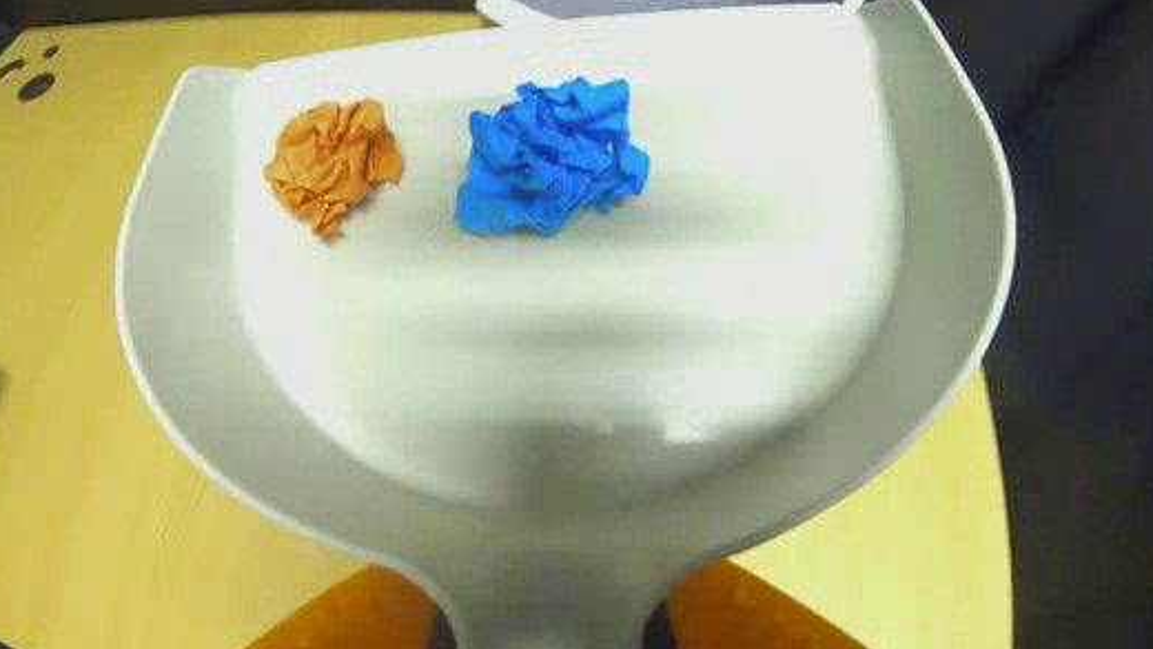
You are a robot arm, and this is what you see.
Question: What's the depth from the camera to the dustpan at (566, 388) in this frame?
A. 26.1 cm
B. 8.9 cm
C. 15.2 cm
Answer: C

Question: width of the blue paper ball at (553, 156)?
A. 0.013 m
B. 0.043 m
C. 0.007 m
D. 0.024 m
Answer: B

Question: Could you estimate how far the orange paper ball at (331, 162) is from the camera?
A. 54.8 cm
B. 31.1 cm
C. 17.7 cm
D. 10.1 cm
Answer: C

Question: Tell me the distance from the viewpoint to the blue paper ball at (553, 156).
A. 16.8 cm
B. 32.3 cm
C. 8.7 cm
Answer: A

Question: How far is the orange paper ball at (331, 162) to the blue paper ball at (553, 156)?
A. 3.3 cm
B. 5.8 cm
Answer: B

